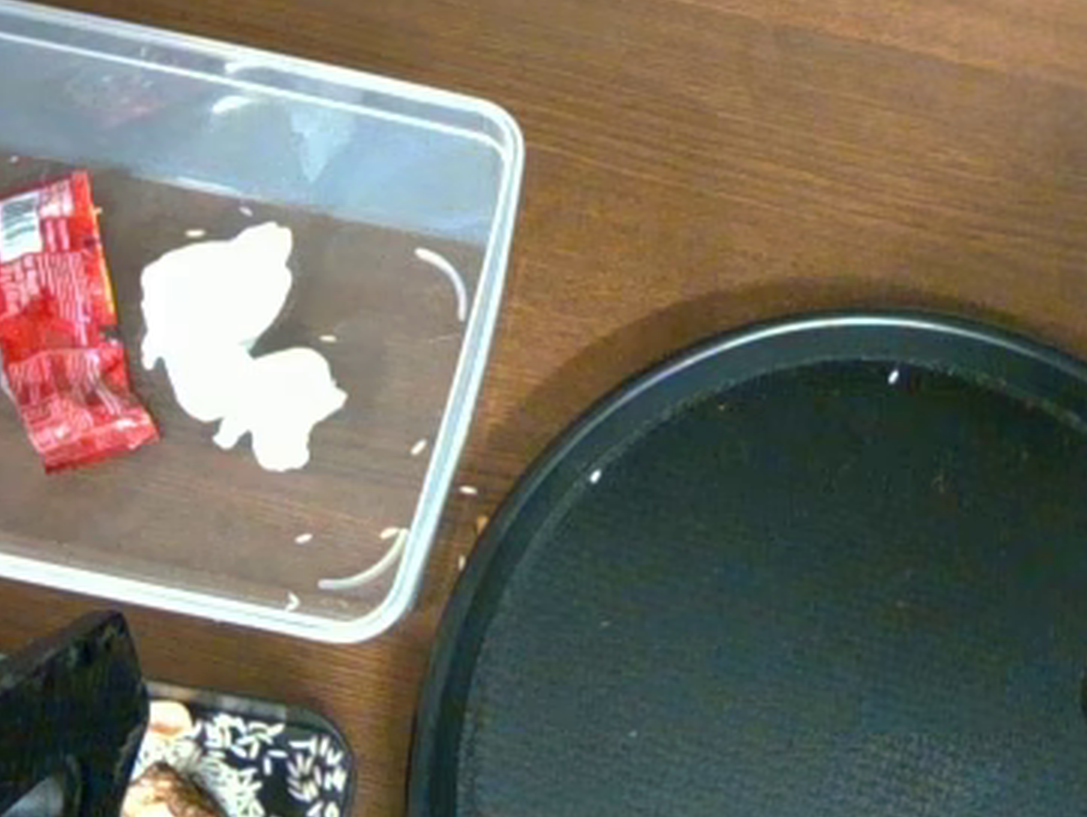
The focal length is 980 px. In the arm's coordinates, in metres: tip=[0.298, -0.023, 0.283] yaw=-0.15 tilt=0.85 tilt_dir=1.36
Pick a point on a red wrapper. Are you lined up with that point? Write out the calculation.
Red wrapper: pixel (37, 268)
Where the gripper would land if lowered straight down: (561, 704)
Error right in the picture ≈ -0.217 m
Error up in the picture ≈ 0.159 m
Picture right, in the arm's axes = (cos(yaw), sin(yaw)) = (cos(-0.15), sin(-0.15)) = (0.989, -0.149)
Picture up, in the arm's axes = (-sin(yaw), cos(yaw)) = (0.149, 0.989)
Move = error right × picture right + error up × picture up = -0.217 × (0.989, -0.149) + 0.159 × (0.149, 0.989) = (-0.191, 0.190) m
New position = tip + move = (0.298, -0.023) + (-0.191, 0.190) = (0.107, 0.167) m
Length of the move = √((-0.191)² + 0.190²) = 0.269 m
Lined up (within 0.02 m)? 0.269 ≥ 0.02, so no
